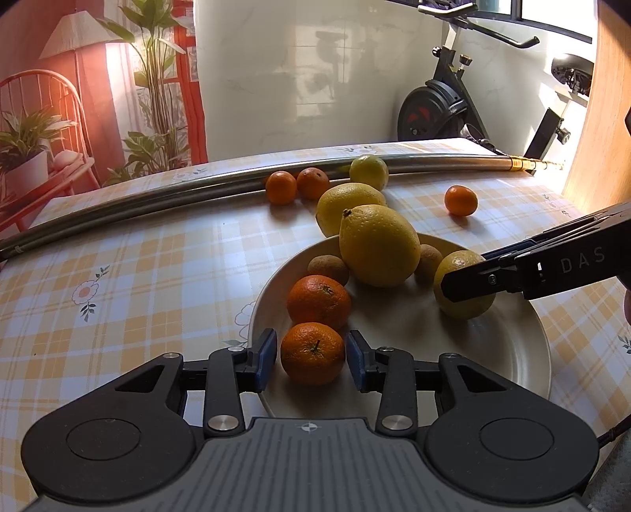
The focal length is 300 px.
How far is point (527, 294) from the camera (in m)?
0.10
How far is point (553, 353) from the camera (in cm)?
16.8
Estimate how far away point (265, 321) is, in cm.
17.4
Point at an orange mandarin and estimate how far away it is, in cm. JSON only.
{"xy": [312, 353], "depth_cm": 14.4}
